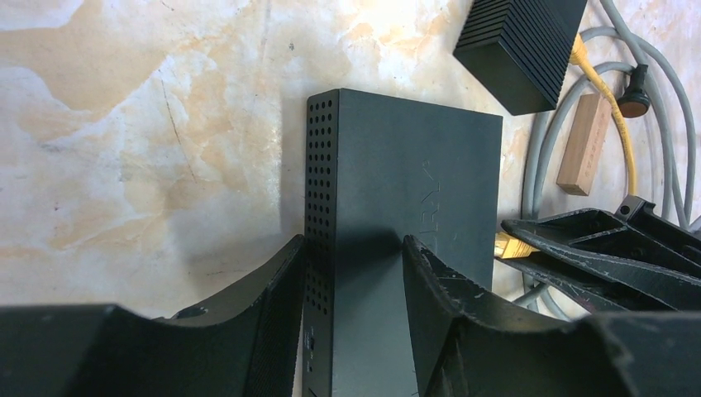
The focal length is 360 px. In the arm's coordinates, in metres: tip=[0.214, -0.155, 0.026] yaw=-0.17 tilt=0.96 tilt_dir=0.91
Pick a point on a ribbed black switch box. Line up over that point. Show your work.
Ribbed black switch box: at (519, 32)
Going straight down, the gripper lands at: (356, 244)
Gap right in the picture ≈ 0.091 m
Gap up in the picture ≈ 0.102 m
Picture right, in the arm's axes = (cos(yaw), sin(yaw)) = (cos(-0.17), sin(-0.17)) = (0.986, -0.169)
Picture up, in the arm's axes = (-sin(yaw), cos(yaw)) = (0.169, 0.986)
Move = gap right * picture right + gap up * picture up = 0.091 * (0.986, -0.169) + 0.102 * (0.169, 0.986) = (0.107, 0.085) m
New position = tip + move = (0.214, -0.155) + (0.107, 0.085) = (0.321, -0.070) m
Distance to move = sqrt(0.107^2 + 0.085^2) = 0.137 m
Lined up before moving (within 0.02 m)? 0.137 >= 0.02, so no
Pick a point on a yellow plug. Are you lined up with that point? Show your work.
Yellow plug: at (509, 247)
Going straight down, the gripper lands at: (356, 244)
Gap right in the picture ≈ 0.106 m
Gap up in the picture ≈ -0.013 m
Picture right, in the arm's axes = (cos(yaw), sin(yaw)) = (cos(-0.17), sin(-0.17)) = (0.986, -0.169)
Picture up, in the arm's axes = (-sin(yaw), cos(yaw)) = (0.169, 0.986)
Move = gap right * picture right + gap up * picture up = 0.106 * (0.986, -0.169) + (-0.013) * (0.169, 0.986) = (0.102, -0.031) m
New position = tip + move = (0.214, -0.155) + (0.102, -0.031) = (0.316, -0.186) m
Distance to move = sqrt(0.102^2 + (-0.031)^2) = 0.107 m
Lined up (within 0.02 m)? 0.107 >= 0.02, so no
